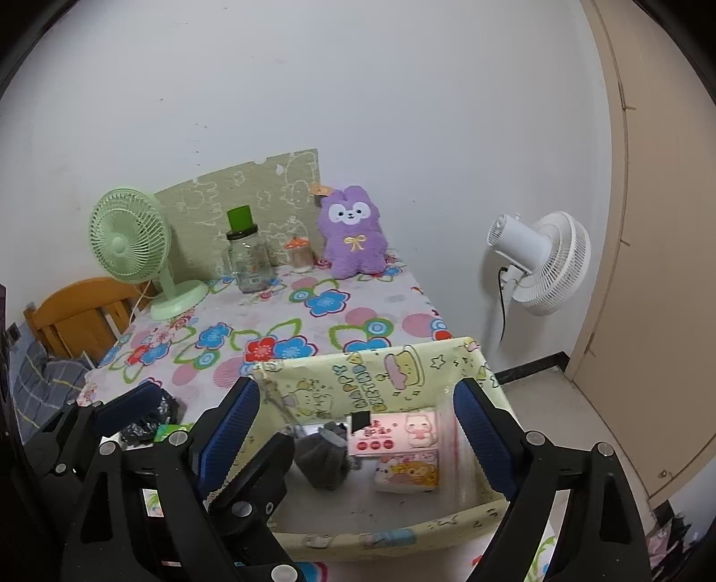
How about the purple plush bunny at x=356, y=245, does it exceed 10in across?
no
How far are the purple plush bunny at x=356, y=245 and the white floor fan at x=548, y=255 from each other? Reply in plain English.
I'd say 18.4in.
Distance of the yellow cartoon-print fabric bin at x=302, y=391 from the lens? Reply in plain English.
I'd say 9.4in.
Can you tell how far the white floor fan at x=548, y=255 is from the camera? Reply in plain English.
21.4in, roughly.
